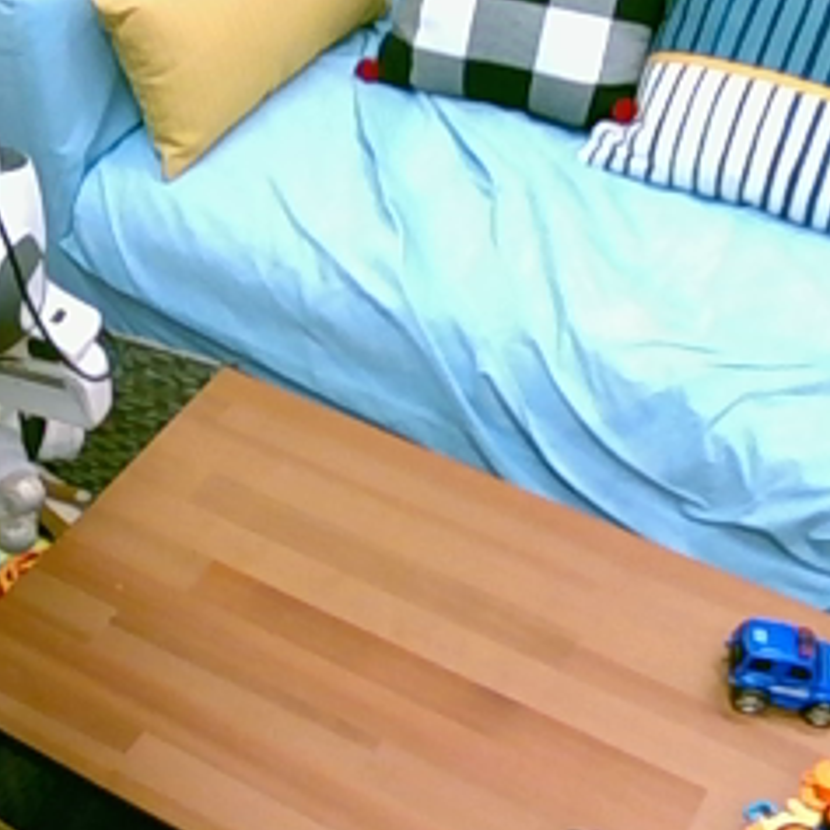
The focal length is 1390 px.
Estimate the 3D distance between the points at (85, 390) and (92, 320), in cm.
6.4
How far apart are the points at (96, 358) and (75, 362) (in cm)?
2.5
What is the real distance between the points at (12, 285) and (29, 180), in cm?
10.8
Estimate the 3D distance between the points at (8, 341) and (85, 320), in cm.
13.2
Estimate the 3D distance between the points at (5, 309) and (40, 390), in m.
0.201
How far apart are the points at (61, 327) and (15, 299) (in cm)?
12.6
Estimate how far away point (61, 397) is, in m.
1.264
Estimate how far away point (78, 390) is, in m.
1.250
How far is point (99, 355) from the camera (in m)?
1.241
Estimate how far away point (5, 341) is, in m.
1.092
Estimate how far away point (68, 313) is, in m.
1.211
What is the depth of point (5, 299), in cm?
106.9
